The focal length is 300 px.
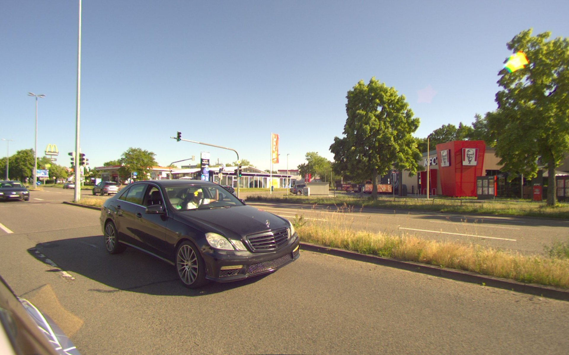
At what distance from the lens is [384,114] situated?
26.9 meters

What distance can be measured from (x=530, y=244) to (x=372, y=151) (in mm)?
18763

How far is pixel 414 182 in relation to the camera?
4173 cm

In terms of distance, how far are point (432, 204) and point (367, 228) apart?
648 inches

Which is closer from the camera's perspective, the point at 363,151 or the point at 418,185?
the point at 363,151

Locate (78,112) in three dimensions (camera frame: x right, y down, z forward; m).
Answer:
(-12.78, -3.94, 18.75)

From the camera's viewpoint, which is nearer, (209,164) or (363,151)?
(363,151)

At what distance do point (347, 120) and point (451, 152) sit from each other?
1332cm

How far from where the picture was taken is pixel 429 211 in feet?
62.1

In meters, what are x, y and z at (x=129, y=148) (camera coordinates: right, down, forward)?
(-30.51, -5.54, 59.91)

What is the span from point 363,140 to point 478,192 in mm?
14432

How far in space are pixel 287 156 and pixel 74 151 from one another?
29673mm

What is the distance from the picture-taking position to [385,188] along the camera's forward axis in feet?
103

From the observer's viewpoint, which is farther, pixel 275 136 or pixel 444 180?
pixel 275 136

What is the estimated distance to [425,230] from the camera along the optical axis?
924cm

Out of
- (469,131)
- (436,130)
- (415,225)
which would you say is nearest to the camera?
(415,225)

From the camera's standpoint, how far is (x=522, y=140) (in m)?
17.2

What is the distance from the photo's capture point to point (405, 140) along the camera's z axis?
86.6 ft

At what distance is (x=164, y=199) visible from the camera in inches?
267

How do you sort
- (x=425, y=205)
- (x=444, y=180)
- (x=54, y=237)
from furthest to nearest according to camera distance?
(x=444, y=180) → (x=425, y=205) → (x=54, y=237)

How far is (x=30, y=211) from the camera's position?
48.1 feet

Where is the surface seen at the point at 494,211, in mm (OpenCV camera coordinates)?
(12289, 1956, 16942)

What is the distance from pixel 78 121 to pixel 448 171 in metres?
34.7
